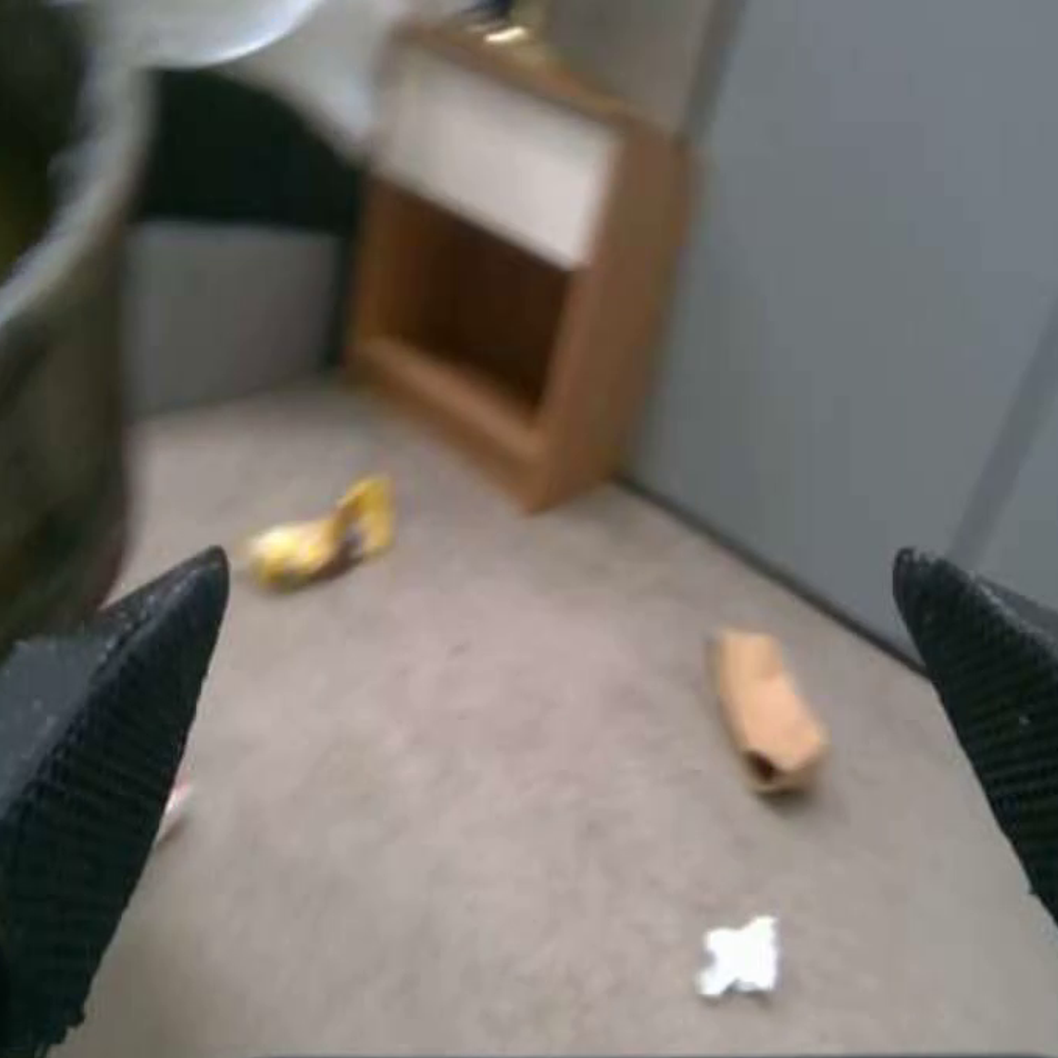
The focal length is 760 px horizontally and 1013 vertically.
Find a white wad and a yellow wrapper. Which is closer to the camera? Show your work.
White wad: at (742, 955), depth ≈ 57.0 cm
Yellow wrapper: at (321, 533), depth ≈ 81.3 cm
Comparison: 57.0 < 81.3
Closer to the camera: white wad
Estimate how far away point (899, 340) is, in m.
1.086
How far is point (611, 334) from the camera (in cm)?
111.1
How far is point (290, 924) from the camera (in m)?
0.476
